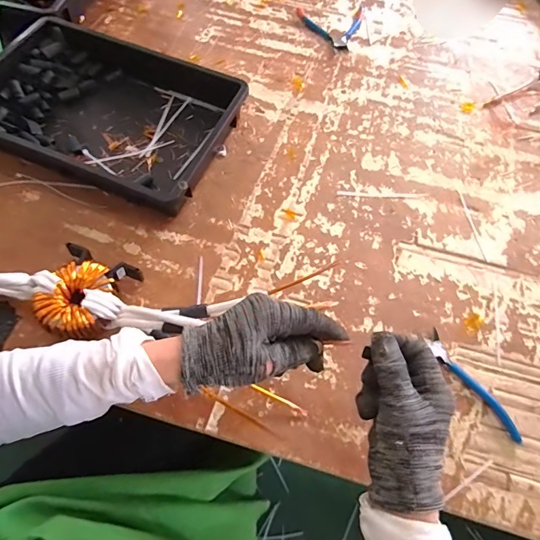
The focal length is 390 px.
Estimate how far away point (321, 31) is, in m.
0.75
